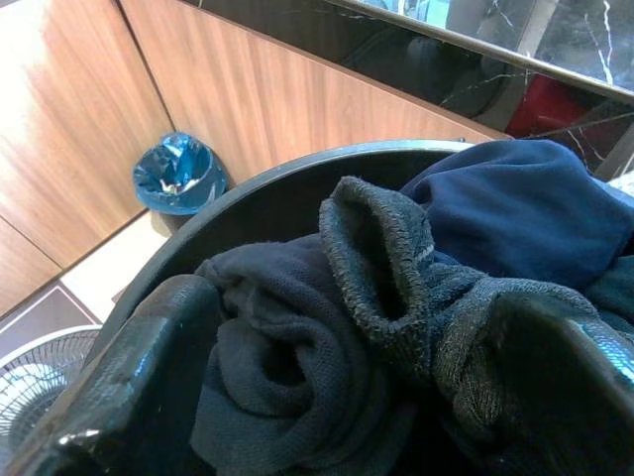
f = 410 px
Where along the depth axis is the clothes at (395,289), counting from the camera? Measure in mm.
104 millimetres
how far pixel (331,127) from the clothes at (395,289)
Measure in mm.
604 millimetres
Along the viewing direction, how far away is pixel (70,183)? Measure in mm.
902 millimetres
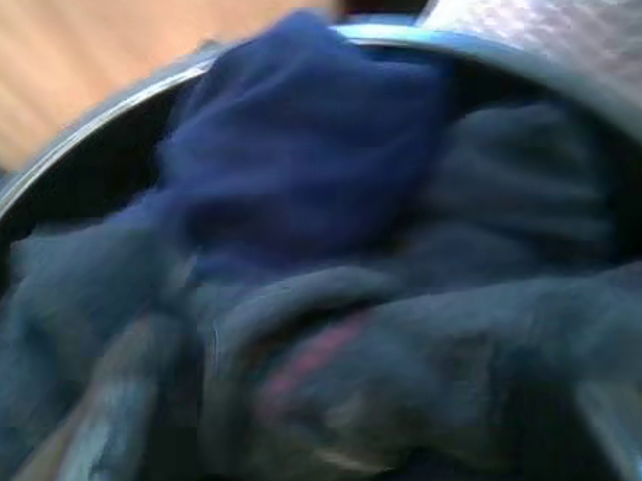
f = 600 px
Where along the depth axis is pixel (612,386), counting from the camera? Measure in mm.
76 millimetres
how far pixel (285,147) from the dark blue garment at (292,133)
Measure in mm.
5 millimetres
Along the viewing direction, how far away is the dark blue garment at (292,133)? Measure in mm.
189 millimetres
